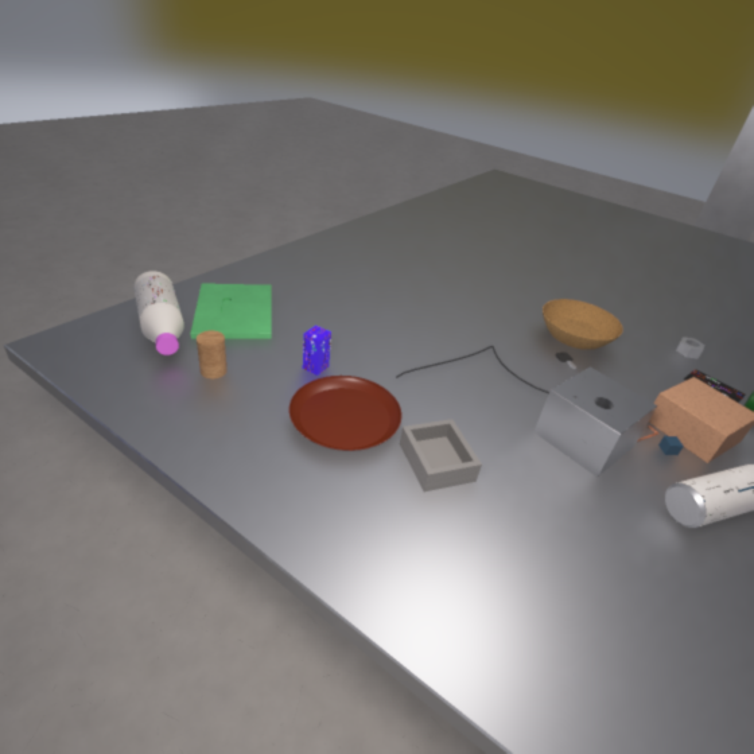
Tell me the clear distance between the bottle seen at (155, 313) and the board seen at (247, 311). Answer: about 0.013 m
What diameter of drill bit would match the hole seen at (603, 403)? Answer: about 0.025 m
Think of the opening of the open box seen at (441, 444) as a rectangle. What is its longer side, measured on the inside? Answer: about 0.068 m
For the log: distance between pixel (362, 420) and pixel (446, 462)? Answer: about 0.128 m
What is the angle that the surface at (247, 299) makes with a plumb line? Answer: about 90 deg
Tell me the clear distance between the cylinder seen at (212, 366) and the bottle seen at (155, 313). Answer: about 0.035 m
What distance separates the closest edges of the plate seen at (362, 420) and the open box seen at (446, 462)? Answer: about 0.008 m
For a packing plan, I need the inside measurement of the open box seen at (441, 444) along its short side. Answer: about 0.057 m
